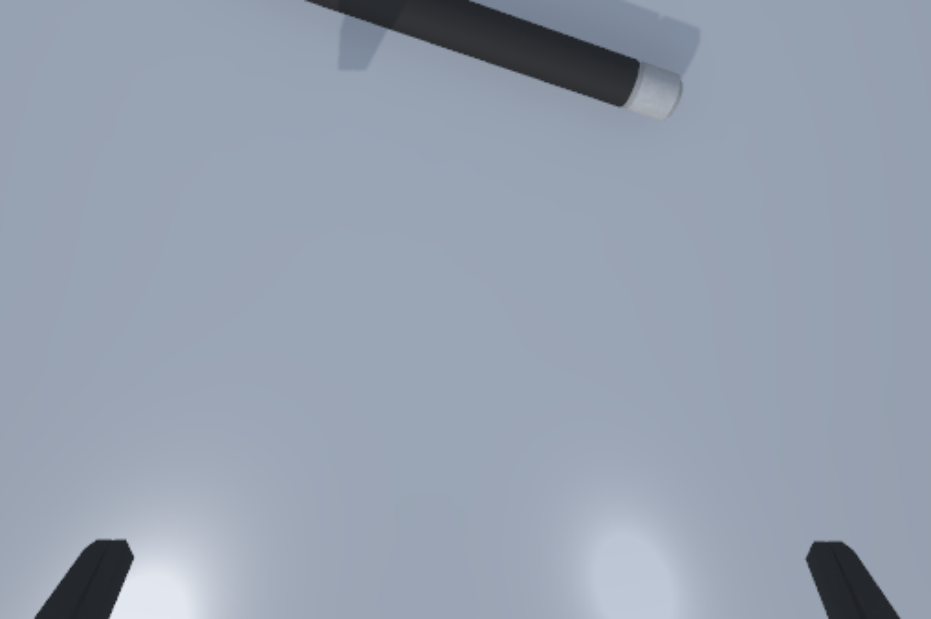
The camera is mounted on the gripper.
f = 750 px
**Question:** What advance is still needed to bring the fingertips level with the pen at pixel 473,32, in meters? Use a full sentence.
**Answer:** The pen at pixel 473,32 lies ahead of the gripper tips, along the gripper axis, by 0.061 meters.

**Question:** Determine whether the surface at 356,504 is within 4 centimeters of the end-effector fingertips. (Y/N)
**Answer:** N

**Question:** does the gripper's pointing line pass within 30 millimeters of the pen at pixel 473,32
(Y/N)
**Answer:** N

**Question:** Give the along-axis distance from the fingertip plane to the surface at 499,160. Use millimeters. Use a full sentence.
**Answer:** Looking down the gripper's axis, the fingertips are behind the surface at 499,160 by 63 millimeters.

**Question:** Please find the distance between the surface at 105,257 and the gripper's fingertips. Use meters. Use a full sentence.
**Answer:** Distance from the claw tips to the surface at 105,257 is estimated at 0.086 meters.

